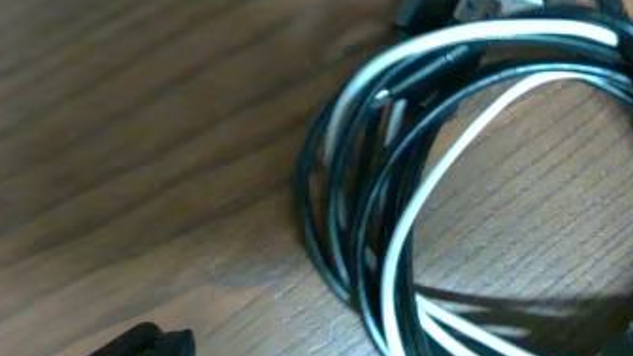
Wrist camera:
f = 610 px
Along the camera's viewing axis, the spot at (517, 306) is 0.176 m out.
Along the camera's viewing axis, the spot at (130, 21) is 0.183 m out.
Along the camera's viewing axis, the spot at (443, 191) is 0.179 m out.
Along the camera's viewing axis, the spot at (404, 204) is 0.162 m out.
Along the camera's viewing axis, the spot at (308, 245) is 0.175 m out.
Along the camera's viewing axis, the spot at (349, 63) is 0.181 m out.
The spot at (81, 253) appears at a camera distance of 0.179 m.
